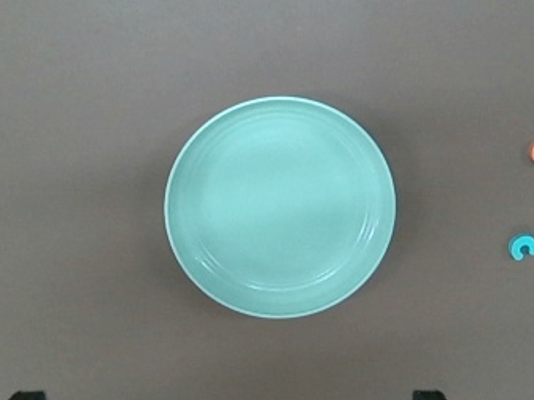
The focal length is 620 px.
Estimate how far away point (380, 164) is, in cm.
52.1
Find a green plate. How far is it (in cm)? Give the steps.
Position in the image: (282, 196)
Edges: (166, 207), (394, 207)
Span in pixels = 394 − 166 = 228 px
True span ≈ 19.7 cm
Depth = focal length × true span / span in pixels = 620 × 19.7 / 228 = 53.6 cm
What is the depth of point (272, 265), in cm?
55.8
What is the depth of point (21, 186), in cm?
54.1
